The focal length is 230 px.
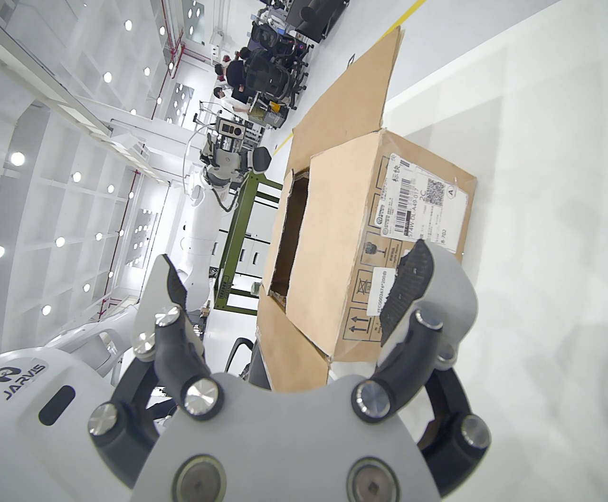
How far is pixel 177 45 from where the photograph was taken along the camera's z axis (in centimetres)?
610.1

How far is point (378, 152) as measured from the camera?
0.21 meters

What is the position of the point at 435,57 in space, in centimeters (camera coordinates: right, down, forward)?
(80.9, -105.0, 118.7)

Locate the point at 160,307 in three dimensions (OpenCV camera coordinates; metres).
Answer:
(-0.051, 0.025, 0.085)

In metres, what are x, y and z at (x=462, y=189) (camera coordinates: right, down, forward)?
(0.200, -0.061, 0.255)

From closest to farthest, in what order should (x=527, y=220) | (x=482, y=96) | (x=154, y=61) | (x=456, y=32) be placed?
(x=527, y=220)
(x=482, y=96)
(x=456, y=32)
(x=154, y=61)

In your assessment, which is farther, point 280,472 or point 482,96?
point 482,96

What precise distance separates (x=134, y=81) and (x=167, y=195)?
2.96m

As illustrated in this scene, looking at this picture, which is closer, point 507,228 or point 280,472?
point 280,472

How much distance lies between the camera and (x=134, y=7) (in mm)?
4420

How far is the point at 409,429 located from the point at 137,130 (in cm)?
709.6

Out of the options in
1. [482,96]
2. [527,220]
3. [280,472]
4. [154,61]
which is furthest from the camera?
[154,61]

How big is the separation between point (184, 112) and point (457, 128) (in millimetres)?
7837

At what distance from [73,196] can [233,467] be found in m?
6.92

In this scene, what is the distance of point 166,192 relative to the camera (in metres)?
6.60

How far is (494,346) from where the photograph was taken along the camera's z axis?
0.719 ft

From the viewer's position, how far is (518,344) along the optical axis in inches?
7.87

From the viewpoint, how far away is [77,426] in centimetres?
26.9

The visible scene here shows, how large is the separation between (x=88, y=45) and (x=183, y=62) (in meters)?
2.88

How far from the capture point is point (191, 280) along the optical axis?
594mm

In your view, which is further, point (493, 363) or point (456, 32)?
point (456, 32)

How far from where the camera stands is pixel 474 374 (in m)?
0.23

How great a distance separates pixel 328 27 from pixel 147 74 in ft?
16.48
